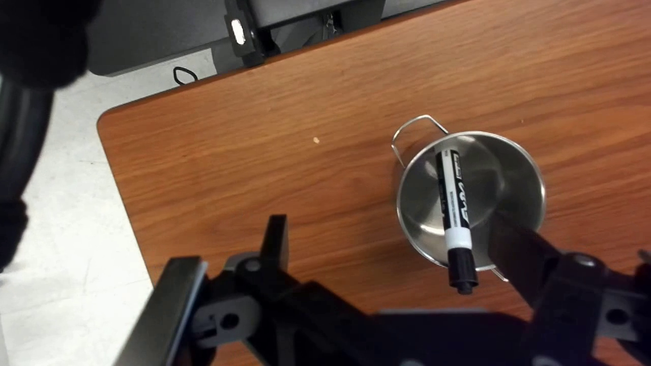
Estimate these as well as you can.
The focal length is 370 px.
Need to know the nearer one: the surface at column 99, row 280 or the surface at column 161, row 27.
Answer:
surface at column 161, row 27
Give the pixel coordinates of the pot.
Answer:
column 526, row 177
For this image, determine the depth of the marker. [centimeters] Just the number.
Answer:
26.8
